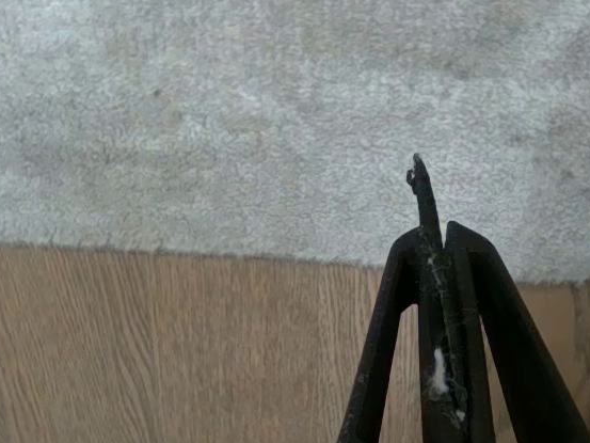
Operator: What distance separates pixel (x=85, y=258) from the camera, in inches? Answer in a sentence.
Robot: The range from the camera to pixel (x=85, y=258) is 20.3 in.
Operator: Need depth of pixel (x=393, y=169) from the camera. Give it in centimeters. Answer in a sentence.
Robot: The distance from the camera to pixel (x=393, y=169) is 45.0 cm.
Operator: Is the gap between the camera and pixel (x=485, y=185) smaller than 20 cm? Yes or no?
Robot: No.
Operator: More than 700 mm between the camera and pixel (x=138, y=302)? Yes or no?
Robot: No.
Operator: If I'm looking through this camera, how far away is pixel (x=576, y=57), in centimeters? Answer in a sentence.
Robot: Pixel (x=576, y=57) appears at a camera distance of 40.7 cm.
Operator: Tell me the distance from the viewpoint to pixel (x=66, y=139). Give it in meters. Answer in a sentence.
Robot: Pixel (x=66, y=139) lies at roughly 0.479 m from the camera.
